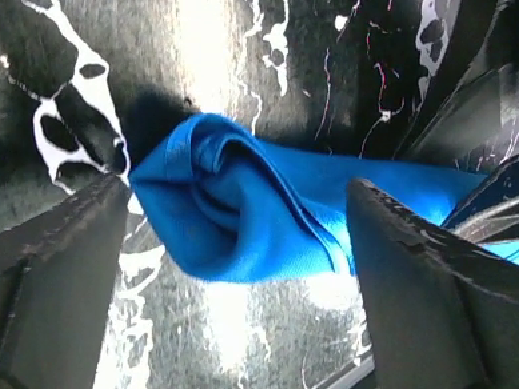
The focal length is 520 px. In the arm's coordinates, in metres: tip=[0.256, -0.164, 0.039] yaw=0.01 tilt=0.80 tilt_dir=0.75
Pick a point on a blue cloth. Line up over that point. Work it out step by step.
Blue cloth: at (242, 209)
Spot straight below the gripper: (225, 180)
Offset right in the picture ≈ 0.001 m
Offset up in the picture ≈ -0.007 m
Picture right, in the arm's axes = (cos(yaw), sin(yaw)) = (cos(0.01), sin(0.01)) = (1.000, 0.010)
Picture up, in the arm's axes = (-sin(yaw), cos(yaw)) = (-0.010, 1.000)
Move = offset right · picture right + offset up · picture up = 0.001 · (1.000, 0.010) + (-0.007) · (-0.010, 1.000) = (0.001, -0.007) m
Target = tip + move = (0.256, -0.164) + (0.001, -0.007) = (0.257, -0.171) m
Length of the move = √(0.001² + (-0.007)²) = 0.007 m
Lined up already (within 0.02 m)? 0.007 < 0.02, so yes
